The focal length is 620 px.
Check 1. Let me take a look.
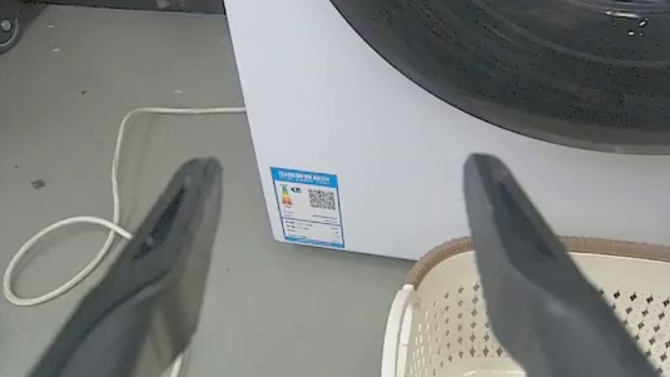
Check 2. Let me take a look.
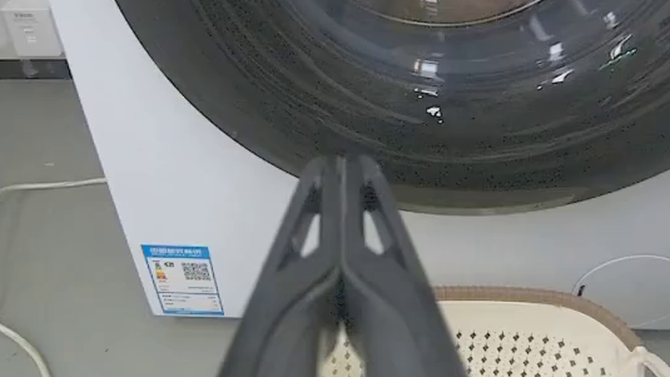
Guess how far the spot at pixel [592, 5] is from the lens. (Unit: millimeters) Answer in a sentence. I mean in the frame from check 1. Along the camera's viewing axis, the spot at pixel [592, 5] is 421 millimetres out.
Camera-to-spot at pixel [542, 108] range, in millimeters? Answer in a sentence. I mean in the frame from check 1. From where the picture was taken, the spot at pixel [542, 108] is about 433 millimetres away.
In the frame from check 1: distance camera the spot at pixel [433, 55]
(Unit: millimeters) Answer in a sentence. The spot at pixel [433, 55] has a depth from the camera of 434 millimetres.
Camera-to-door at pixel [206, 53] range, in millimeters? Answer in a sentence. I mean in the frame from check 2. The estimated depth of the door at pixel [206, 53] from the camera is 435 millimetres.
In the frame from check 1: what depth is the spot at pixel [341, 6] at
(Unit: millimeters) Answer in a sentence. The spot at pixel [341, 6] sits 430 millimetres from the camera.
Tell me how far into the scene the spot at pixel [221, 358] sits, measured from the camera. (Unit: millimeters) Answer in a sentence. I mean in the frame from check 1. In camera coordinates, the spot at pixel [221, 358] has a depth of 627 millimetres.
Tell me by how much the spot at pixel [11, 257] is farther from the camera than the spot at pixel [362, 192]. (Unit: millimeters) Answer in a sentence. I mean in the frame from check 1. Seen from the camera, the spot at pixel [11, 257] lies further off than the spot at pixel [362, 192] by about 157 millimetres.
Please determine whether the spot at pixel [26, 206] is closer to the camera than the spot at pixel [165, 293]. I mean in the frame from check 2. Nope.
